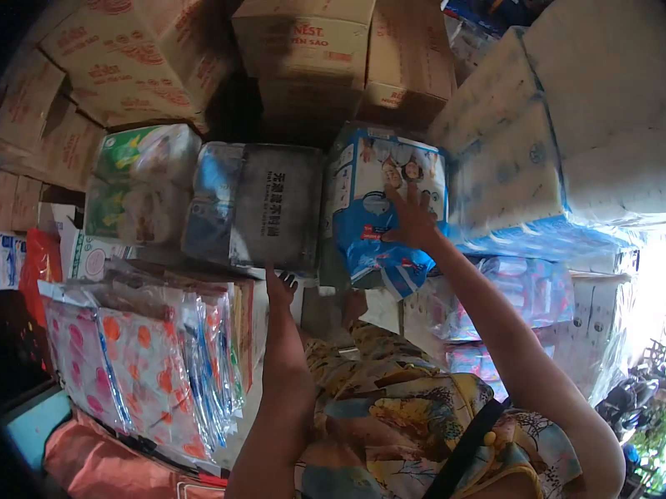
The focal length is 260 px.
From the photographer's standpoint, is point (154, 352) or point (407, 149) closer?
point (154, 352)

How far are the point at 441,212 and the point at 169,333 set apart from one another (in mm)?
548

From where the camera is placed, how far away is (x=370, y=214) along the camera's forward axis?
475 mm

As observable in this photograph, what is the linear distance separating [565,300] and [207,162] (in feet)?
3.86

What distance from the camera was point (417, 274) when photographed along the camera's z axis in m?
0.53

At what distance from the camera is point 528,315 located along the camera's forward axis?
0.47 metres

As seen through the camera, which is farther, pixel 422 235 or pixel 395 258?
pixel 395 258

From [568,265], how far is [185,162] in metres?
1.26

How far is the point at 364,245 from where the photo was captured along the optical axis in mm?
481

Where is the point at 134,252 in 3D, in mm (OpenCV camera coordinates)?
(-1084, 17, 1074)

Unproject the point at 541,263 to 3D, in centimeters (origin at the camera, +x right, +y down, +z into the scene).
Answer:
(52.6, 3.8, 48.9)

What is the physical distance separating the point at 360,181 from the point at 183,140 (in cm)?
60.9

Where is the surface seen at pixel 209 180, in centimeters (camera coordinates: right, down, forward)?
(-39.5, -21.5, 72.5)

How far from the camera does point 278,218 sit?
2.087 feet

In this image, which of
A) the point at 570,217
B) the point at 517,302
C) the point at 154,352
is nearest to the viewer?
the point at 570,217

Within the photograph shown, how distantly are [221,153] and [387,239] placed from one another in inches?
23.95

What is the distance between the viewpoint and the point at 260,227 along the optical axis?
2.072ft

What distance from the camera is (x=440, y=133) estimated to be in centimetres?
56.4

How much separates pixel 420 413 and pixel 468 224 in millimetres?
368

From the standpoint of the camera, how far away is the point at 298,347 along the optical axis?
0.41 meters

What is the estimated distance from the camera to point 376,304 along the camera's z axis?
1234mm

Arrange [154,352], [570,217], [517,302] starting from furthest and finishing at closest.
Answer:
[517,302] → [154,352] → [570,217]
